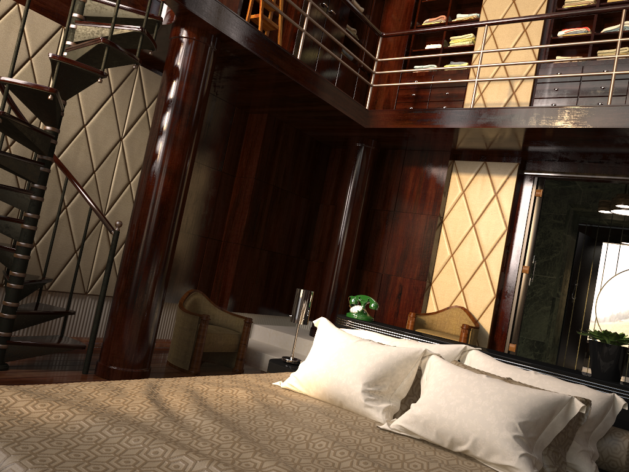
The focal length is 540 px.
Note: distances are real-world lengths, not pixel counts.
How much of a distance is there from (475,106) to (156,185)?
3133mm

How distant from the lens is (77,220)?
12.7ft

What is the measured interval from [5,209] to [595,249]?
18.6 feet

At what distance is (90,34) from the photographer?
309 cm

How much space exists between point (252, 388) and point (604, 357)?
1.43 metres

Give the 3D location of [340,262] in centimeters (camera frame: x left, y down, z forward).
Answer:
(-24, 25, 507)

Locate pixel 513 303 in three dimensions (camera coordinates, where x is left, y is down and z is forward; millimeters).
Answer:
(-1720, 580, 4701)

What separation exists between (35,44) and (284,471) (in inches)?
132

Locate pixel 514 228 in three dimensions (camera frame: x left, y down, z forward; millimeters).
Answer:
(-1756, -67, 4785)

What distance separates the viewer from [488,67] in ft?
16.5

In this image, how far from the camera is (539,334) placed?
589 centimetres

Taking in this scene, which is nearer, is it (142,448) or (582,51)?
(142,448)

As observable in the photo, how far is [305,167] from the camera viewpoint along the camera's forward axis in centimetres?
549

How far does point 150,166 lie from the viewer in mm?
3335

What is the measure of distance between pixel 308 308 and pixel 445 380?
115 centimetres

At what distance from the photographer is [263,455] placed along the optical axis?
132cm

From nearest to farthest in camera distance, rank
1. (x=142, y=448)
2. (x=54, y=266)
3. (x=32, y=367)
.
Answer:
(x=142, y=448)
(x=32, y=367)
(x=54, y=266)

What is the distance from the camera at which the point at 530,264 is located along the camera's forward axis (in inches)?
185

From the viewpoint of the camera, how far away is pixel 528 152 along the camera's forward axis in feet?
15.0

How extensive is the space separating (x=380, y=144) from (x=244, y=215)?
1487 millimetres

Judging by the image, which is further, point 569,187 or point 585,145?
point 569,187

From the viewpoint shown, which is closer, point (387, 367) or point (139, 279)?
point (387, 367)

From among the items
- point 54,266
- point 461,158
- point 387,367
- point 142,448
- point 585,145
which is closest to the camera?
point 142,448
